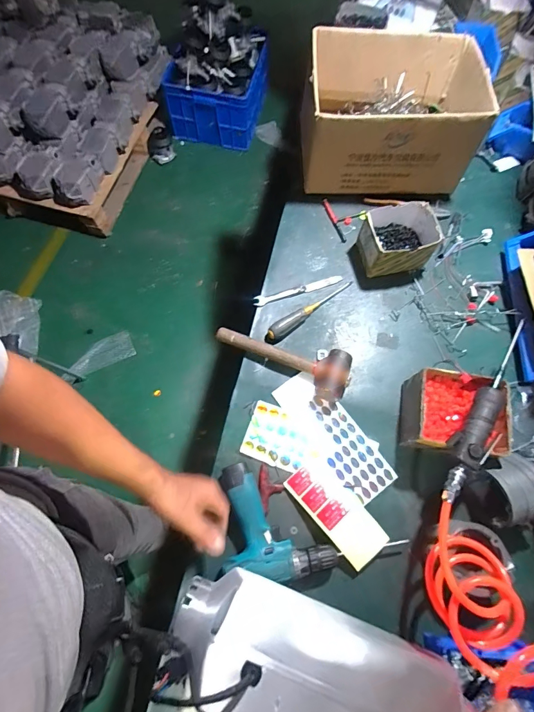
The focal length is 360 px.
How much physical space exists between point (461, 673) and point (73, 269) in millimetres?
1825

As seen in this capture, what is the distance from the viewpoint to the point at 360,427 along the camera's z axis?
0.70m

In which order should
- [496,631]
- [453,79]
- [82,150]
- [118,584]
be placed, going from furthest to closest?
[82,150] → [453,79] → [496,631] → [118,584]

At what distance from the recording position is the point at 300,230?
2.838 feet

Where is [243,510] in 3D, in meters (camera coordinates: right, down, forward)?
(-0.039, 0.260, 0.604)

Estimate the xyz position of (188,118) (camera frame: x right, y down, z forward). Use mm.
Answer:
(-394, -1194, 1810)

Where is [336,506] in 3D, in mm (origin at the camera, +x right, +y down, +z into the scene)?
(120, 261, 625)

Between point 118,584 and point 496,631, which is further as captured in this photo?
point 496,631

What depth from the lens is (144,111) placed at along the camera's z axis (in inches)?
70.66

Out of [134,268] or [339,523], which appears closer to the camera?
[339,523]

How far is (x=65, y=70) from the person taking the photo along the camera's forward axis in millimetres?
1610

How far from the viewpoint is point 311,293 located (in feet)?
2.63

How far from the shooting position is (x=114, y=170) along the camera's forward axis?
168.2 cm

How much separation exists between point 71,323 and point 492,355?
5.009ft

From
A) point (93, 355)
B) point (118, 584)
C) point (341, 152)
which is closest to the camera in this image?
point (118, 584)

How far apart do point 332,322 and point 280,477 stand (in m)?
0.34

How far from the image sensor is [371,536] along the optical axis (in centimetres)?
61.0

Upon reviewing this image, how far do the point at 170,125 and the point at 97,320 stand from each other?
3.632 ft

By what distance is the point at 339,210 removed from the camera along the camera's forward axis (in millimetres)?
886

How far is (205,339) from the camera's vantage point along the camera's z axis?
151.5cm

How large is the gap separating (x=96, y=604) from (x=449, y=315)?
79.7cm

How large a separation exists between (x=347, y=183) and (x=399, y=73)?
0.30 m

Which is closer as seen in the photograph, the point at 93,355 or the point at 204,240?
the point at 93,355
